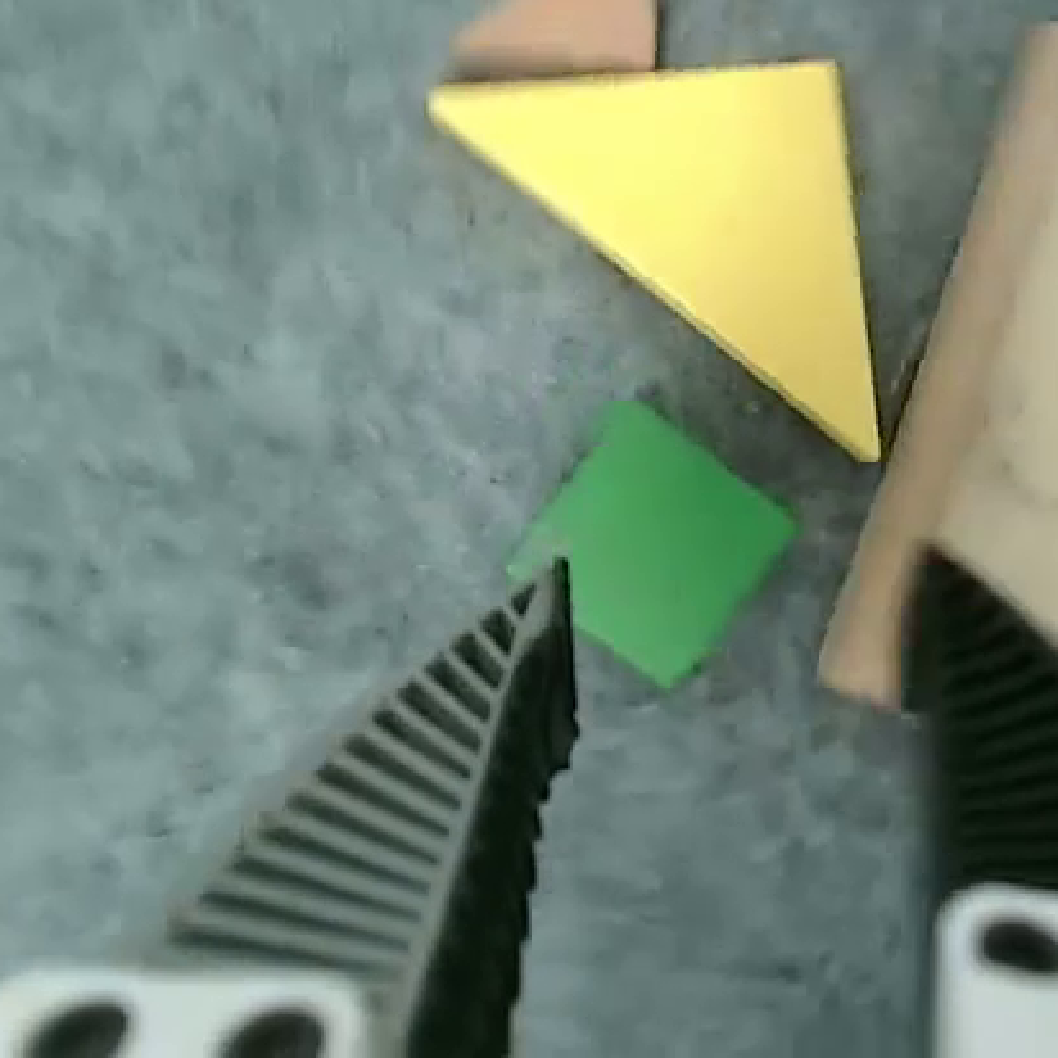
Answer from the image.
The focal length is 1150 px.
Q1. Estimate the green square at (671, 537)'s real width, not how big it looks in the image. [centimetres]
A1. I'd say 3.4 centimetres.

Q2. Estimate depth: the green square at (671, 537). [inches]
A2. The green square at (671, 537) sits about 7.3 inches away.

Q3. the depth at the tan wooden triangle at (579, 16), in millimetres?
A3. Its depth is about 189 millimetres.

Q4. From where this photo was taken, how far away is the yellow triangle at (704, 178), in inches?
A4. The depth is 7.3 inches.

